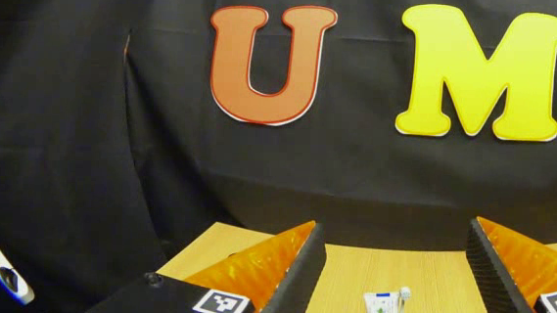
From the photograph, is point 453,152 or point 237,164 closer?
point 453,152

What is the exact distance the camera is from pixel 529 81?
1.364 feet

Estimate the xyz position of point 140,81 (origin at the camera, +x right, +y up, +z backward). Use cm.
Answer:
(-36.6, 18.0, -71.6)

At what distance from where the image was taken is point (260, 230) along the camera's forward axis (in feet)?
2.406

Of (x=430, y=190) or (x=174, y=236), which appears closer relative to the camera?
(x=430, y=190)

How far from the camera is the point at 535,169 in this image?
45.3 centimetres

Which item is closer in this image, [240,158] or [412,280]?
[412,280]

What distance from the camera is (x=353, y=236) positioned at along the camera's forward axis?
64.3cm

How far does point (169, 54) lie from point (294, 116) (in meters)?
0.350

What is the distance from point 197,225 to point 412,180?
0.569m

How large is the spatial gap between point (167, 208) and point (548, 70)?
984 millimetres

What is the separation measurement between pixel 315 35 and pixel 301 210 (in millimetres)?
417

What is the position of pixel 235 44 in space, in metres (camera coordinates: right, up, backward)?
(-0.110, 0.269, -0.651)

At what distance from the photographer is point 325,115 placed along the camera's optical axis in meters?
0.614

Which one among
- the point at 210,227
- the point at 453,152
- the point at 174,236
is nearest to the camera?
the point at 453,152

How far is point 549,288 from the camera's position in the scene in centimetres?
6.7

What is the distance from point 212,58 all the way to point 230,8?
135mm

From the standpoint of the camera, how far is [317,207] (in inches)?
25.52

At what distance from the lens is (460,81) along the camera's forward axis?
0.480 m

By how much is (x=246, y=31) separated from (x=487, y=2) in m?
0.517

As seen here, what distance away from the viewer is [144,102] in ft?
2.401

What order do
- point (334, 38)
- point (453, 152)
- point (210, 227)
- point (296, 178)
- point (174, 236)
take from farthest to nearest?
point (174, 236) → point (210, 227) → point (296, 178) → point (334, 38) → point (453, 152)

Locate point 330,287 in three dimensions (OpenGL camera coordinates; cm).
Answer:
(7.2, -28.4, -54.5)
